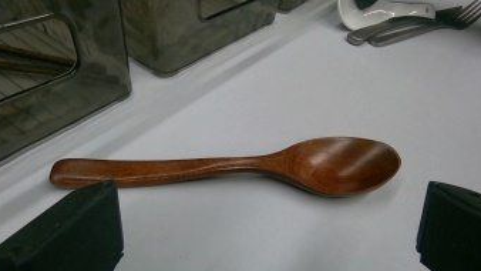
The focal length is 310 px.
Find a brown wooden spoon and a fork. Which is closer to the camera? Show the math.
Brown wooden spoon: at (225, 167), depth: about 16.4 cm
Fork: at (439, 22), depth: about 34.5 cm
Compare the depths: 16.4 < 34.5
Answer: brown wooden spoon
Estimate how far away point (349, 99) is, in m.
0.24
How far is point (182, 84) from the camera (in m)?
0.22
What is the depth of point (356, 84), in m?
0.25
